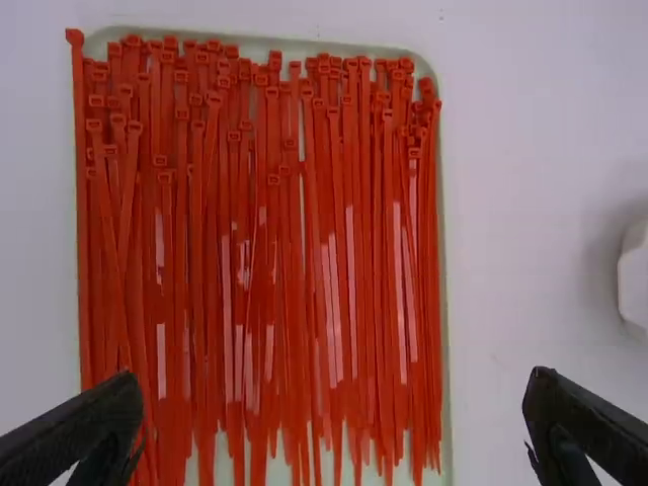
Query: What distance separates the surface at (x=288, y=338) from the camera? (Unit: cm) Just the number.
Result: 28.9
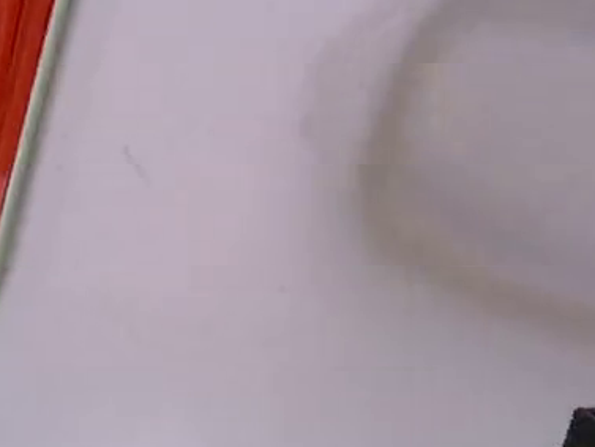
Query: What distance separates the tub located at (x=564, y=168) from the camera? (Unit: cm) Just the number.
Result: 28.3
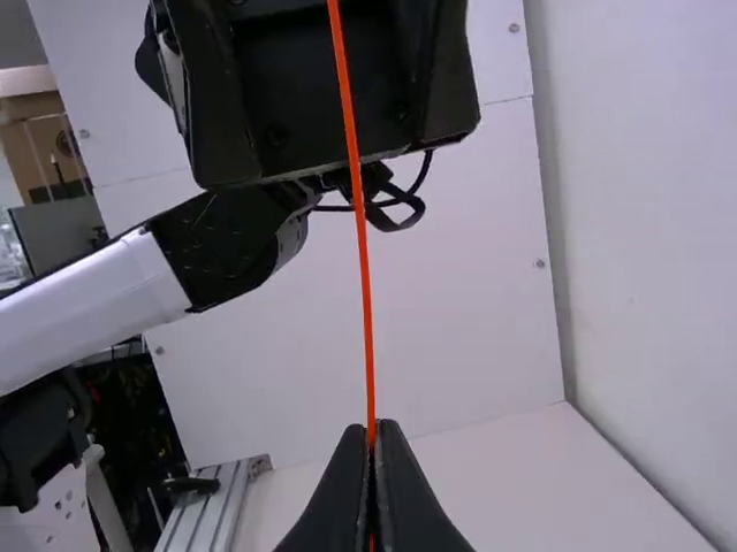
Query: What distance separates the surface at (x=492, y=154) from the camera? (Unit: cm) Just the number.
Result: 79.4
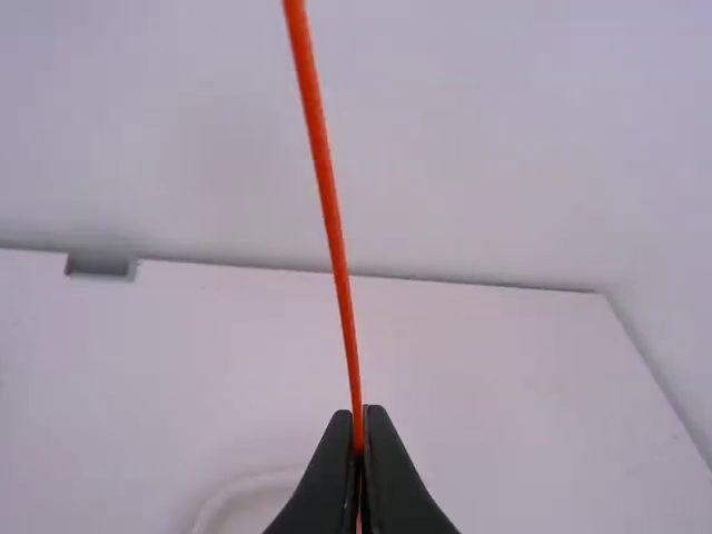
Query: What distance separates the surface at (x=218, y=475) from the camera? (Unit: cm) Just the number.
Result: 38.1
